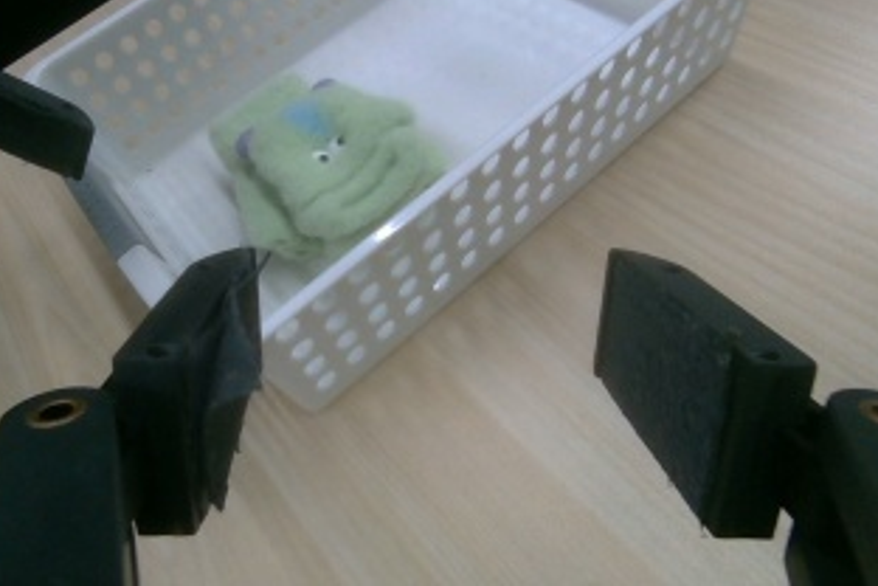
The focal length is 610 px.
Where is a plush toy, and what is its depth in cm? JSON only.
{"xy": [327, 153], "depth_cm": 27.2}
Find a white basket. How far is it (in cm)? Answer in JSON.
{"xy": [538, 21], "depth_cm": 34.5}
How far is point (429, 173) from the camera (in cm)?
26.6
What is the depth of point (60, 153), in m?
0.20
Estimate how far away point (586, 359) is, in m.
0.23
